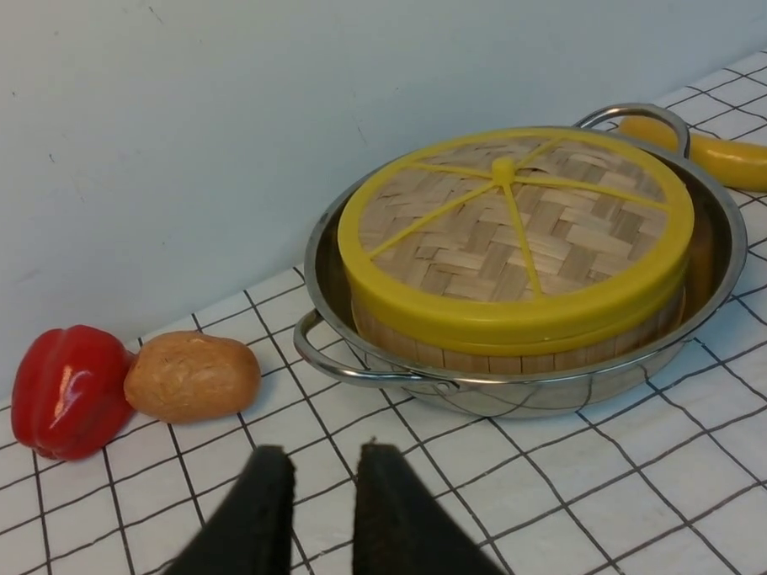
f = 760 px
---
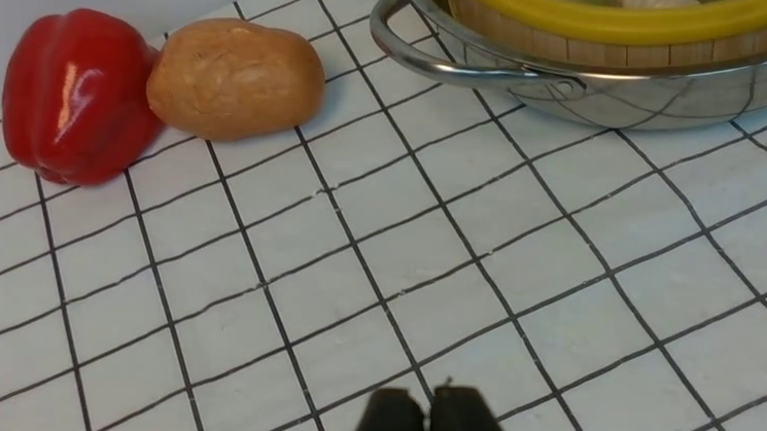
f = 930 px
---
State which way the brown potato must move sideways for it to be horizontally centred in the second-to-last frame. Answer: right
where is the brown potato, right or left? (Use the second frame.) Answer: left
